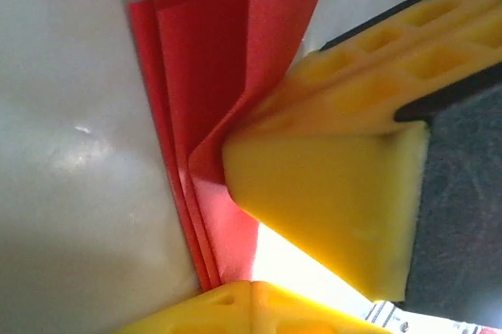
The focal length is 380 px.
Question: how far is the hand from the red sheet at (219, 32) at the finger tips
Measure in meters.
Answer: 0.064m

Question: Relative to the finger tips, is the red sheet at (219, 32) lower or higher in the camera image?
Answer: higher

